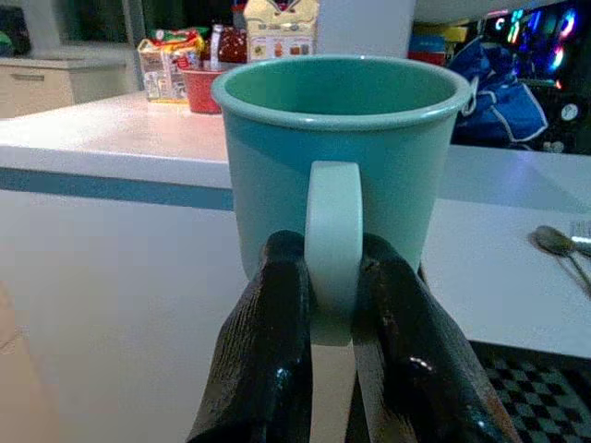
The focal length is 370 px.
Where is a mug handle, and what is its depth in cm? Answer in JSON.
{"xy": [333, 242], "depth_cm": 7.8}
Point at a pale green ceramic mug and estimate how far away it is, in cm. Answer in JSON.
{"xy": [337, 138], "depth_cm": 9.3}
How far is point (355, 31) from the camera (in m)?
0.37
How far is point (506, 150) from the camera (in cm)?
87.8
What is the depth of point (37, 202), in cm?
55.2
